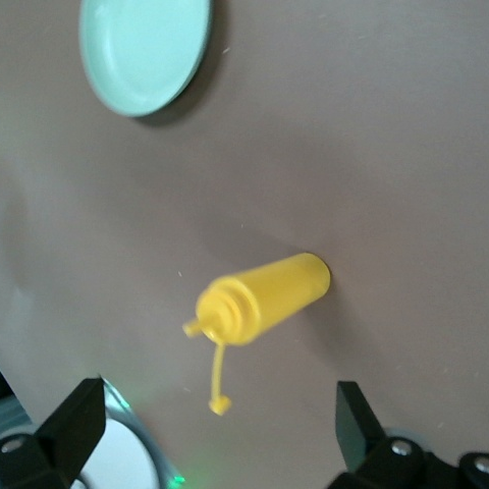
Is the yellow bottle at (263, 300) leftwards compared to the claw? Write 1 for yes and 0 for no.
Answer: 0
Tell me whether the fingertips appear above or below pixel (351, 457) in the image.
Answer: above
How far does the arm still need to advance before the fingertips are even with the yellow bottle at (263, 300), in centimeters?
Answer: 10.9
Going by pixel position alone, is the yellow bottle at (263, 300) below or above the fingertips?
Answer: above
